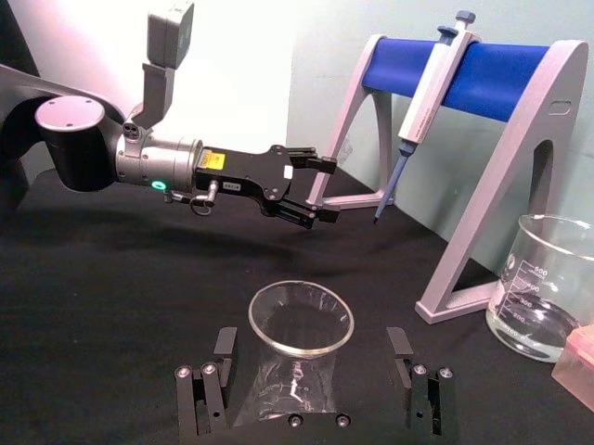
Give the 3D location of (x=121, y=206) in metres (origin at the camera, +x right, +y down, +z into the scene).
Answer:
(-0.268, -0.025, 0.563)

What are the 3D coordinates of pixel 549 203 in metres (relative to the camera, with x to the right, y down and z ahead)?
(0.262, -0.020, 0.372)

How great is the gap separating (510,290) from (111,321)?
1.242ft

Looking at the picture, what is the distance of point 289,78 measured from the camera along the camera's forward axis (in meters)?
1.044

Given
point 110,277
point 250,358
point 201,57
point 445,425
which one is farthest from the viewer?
point 201,57

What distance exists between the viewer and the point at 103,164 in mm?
357

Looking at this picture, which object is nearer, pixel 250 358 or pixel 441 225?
pixel 250 358

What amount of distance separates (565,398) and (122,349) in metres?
0.380

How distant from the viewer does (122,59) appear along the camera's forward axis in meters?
0.903

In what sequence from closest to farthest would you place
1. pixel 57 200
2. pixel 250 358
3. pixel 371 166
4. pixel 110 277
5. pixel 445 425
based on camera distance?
pixel 445 425 → pixel 250 358 → pixel 110 277 → pixel 57 200 → pixel 371 166

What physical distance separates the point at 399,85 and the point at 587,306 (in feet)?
1.025

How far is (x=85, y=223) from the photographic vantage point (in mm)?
502

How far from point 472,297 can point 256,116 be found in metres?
0.834

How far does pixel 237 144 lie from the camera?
1.095 meters

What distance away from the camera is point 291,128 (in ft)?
3.525

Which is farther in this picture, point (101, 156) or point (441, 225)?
point (441, 225)

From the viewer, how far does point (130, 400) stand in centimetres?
27.0

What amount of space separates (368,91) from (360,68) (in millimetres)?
35

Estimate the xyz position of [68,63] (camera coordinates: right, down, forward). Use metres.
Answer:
(-0.548, -0.386, 0.875)

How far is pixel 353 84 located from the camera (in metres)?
0.538

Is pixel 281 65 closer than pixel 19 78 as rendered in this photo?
No

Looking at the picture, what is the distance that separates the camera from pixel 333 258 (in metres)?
0.479

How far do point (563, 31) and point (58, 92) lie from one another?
0.526m
